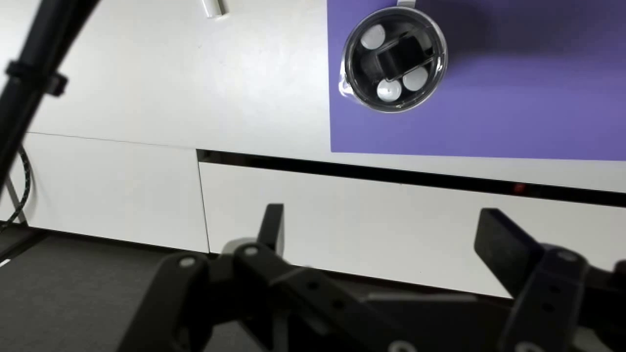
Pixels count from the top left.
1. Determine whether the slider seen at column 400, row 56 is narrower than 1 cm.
no
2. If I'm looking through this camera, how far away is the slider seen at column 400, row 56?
Maybe 11.7 in.
